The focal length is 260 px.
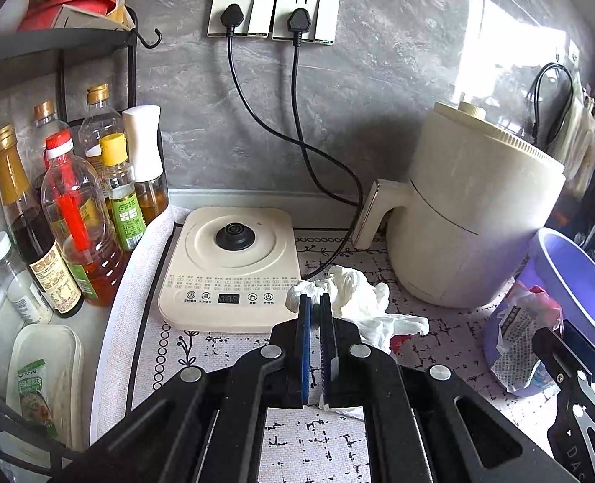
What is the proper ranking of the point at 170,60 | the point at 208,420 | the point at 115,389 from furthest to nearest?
the point at 170,60 > the point at 115,389 > the point at 208,420

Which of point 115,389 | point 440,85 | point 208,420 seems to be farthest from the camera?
point 440,85

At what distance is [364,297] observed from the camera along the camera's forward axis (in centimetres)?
13.5

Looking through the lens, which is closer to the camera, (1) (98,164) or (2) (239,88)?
(1) (98,164)

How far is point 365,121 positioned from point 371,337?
352 mm

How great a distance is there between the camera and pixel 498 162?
192 millimetres

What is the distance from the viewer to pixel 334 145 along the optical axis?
388 millimetres

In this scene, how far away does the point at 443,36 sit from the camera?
10.50 inches

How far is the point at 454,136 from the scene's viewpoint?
22.6cm

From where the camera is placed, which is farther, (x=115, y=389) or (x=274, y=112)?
(x=274, y=112)

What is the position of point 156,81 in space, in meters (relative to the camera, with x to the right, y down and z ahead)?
(-0.212, -0.234, 0.284)

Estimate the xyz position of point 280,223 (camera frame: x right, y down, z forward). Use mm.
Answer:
(-26, -27, 399)

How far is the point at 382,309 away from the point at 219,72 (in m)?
0.357

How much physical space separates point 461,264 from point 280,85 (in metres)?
0.342

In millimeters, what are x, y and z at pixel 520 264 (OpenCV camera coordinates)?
(309, 34, 258)

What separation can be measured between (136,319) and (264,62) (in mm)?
374

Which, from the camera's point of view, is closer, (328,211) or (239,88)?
(239,88)

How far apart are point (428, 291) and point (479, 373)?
14.0 centimetres

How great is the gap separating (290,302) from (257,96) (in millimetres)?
312

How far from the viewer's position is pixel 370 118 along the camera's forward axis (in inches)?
14.30

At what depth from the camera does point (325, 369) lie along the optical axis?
78 millimetres

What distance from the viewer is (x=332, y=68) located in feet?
1.016

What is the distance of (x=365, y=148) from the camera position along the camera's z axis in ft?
1.295
